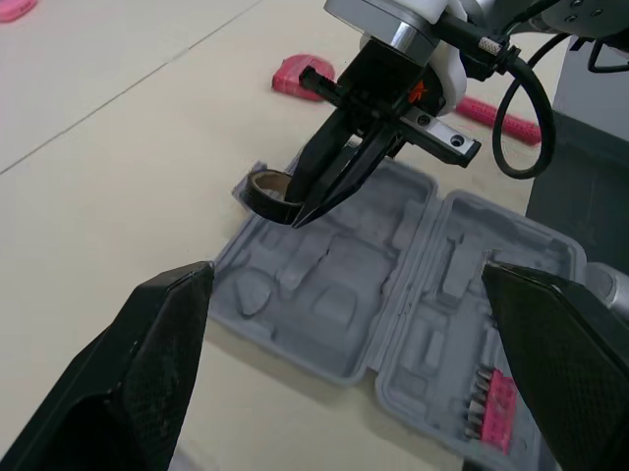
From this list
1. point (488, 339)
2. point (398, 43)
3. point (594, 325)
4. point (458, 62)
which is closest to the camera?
point (594, 325)

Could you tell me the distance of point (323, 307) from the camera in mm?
262

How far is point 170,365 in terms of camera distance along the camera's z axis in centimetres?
7.1

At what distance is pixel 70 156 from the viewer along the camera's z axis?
31.7 centimetres

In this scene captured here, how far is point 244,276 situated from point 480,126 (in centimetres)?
31.2

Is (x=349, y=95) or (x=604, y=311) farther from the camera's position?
(x=349, y=95)

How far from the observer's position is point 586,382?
0.064 metres

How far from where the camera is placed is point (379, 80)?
18.6cm

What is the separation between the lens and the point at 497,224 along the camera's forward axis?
12.85 inches

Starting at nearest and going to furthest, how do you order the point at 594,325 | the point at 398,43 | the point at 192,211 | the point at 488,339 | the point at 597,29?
the point at 594,325, the point at 398,43, the point at 597,29, the point at 488,339, the point at 192,211

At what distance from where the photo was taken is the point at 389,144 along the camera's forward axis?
0.204 metres

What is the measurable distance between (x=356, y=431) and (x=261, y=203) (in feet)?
0.486

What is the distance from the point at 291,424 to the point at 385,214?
171 mm

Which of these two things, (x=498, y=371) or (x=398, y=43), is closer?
(x=398, y=43)

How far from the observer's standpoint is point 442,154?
0.181 m

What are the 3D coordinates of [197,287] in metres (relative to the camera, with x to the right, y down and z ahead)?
(-0.027, 0.012, 0.089)

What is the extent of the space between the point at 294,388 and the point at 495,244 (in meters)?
0.199

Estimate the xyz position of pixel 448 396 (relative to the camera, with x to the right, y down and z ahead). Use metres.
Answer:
(0.085, 0.102, 0.245)

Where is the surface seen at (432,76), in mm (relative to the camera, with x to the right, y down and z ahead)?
(56, -77, 184)

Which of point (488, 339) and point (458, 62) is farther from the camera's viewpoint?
point (488, 339)

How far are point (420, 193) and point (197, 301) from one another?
0.899 ft

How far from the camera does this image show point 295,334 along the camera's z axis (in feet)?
0.820

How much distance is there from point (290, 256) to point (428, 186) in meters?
0.141
